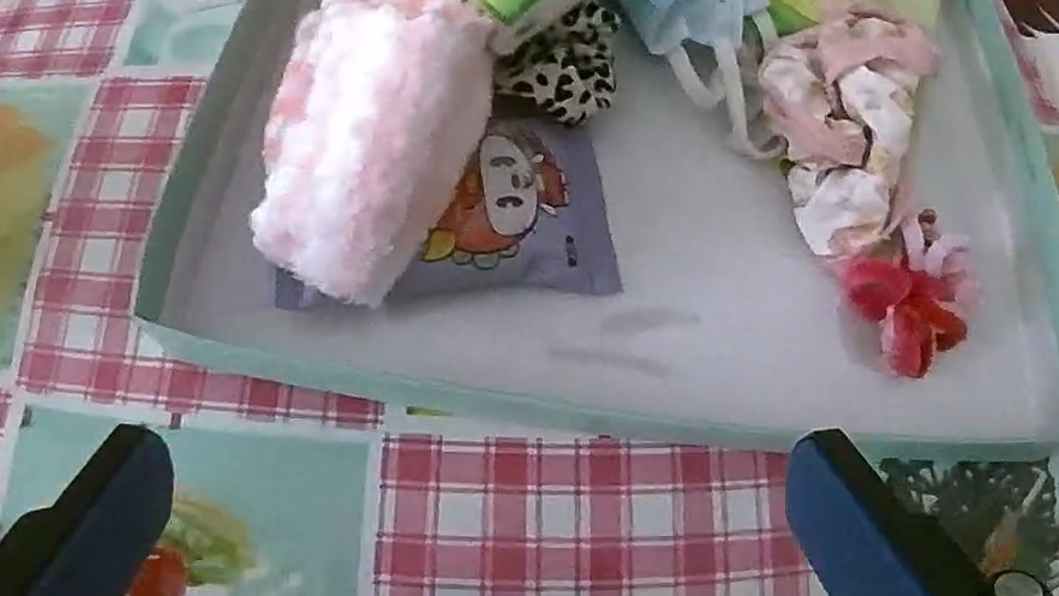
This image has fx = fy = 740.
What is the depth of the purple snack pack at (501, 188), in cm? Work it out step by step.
Actual size: about 5.2 cm
Edge pixels: (499, 117), (504, 286)
Apparent size = sqrt((504 - 499)^2 + (286 - 117)^2) = 169 px
Distance = focal length * actual size / apparent size = 740 * 5.2 / 169 = 22.8 cm
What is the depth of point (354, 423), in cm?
19.9
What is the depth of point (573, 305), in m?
0.216
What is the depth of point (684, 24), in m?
0.225
